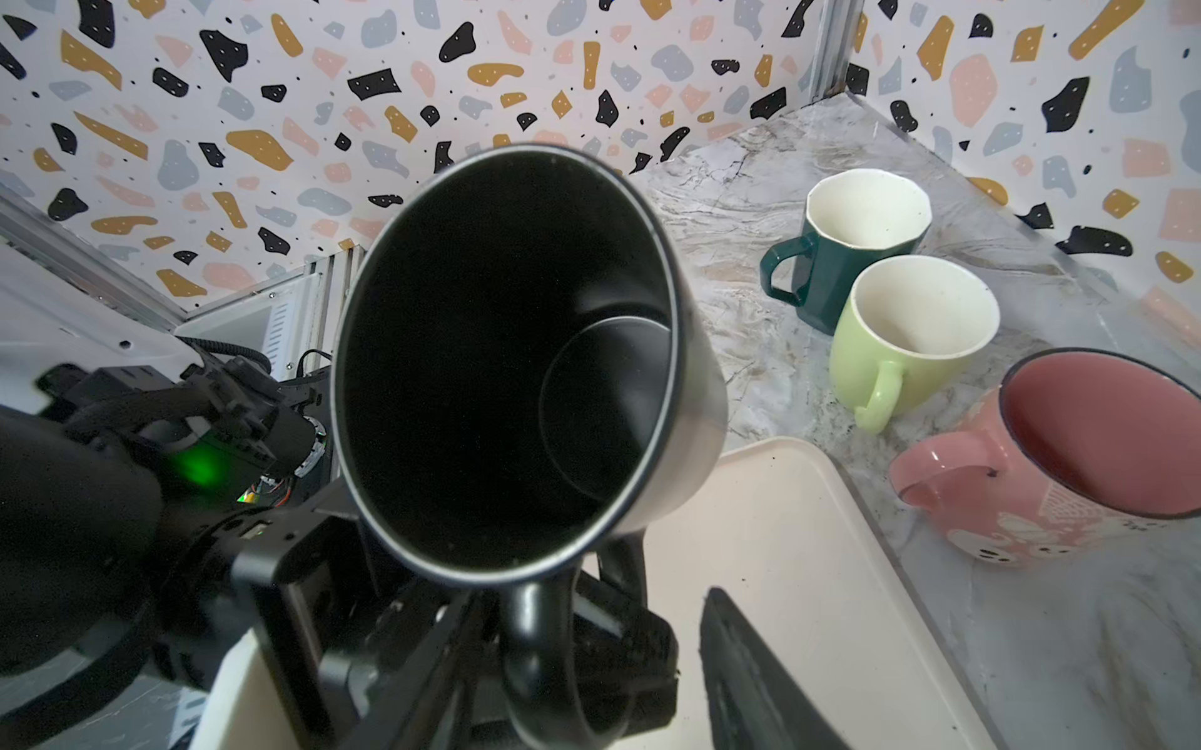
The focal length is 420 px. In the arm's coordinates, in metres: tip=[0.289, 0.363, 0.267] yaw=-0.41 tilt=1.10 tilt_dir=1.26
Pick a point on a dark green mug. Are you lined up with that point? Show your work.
Dark green mug: at (865, 207)
Where the gripper would land, going straight down: (586, 611)
Error right in the picture: about 0.206 m
Error up in the picture: about 0.289 m
Picture right, in the arm's axes = (cos(yaw), sin(yaw)) = (cos(-0.41), sin(-0.41)) = (0.917, -0.399)
Picture up, in the arm's axes = (-sin(yaw), cos(yaw)) = (0.399, 0.917)
Move = error right * picture right + error up * picture up = 0.206 * (0.917, -0.399) + 0.289 * (0.399, 0.917) = (0.304, 0.183) m
Goal = tip + move = (0.289, 0.363) + (0.304, 0.183) = (0.593, 0.546) m
Length of the move = sqrt(0.304^2 + 0.183^2) = 0.355 m
Lined up (within 0.02 m)? 0.355 >= 0.02, so no
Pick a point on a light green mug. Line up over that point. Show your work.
Light green mug: at (919, 319)
Where the gripper would land, going straight down: (586, 611)
Error right in the picture: about 0.220 m
Error up in the picture: about 0.198 m
Picture right, in the arm's axes = (cos(yaw), sin(yaw)) = (cos(-0.41), sin(-0.41)) = (0.917, -0.399)
Picture up, in the arm's axes = (-sin(yaw), cos(yaw)) = (0.399, 0.917)
Move = error right * picture right + error up * picture up = 0.220 * (0.917, -0.399) + 0.198 * (0.399, 0.917) = (0.281, 0.094) m
Goal = tip + move = (0.289, 0.363) + (0.281, 0.094) = (0.570, 0.457) m
Length of the move = sqrt(0.281^2 + 0.094^2) = 0.296 m
Lined up to begin with (within 0.02 m)? 0.296 >= 0.02, so no
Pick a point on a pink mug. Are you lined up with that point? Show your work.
Pink mug: at (1048, 444)
Where the gripper would land, going straight down: (586, 611)
Error right in the picture: about 0.258 m
Error up in the picture: about 0.103 m
Picture right, in the arm's axes = (cos(yaw), sin(yaw)) = (cos(-0.41), sin(-0.41)) = (0.917, -0.399)
Picture up, in the arm's axes = (-sin(yaw), cos(yaw)) = (0.399, 0.917)
Move = error right * picture right + error up * picture up = 0.258 * (0.917, -0.399) + 0.103 * (0.399, 0.917) = (0.278, -0.008) m
Goal = tip + move = (0.289, 0.363) + (0.278, -0.008) = (0.567, 0.355) m
Length of the move = sqrt(0.278^2 + (-0.008)^2) = 0.278 m
Lined up (within 0.02 m)? 0.278 >= 0.02, so no
